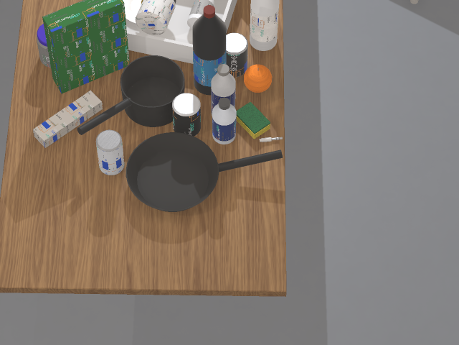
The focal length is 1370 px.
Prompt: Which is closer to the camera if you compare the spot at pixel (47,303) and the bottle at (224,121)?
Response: The bottle at (224,121)

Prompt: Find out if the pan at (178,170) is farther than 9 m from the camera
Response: No

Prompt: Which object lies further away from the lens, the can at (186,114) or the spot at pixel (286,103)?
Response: The spot at pixel (286,103)

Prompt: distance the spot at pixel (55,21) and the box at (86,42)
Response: 0.12 m

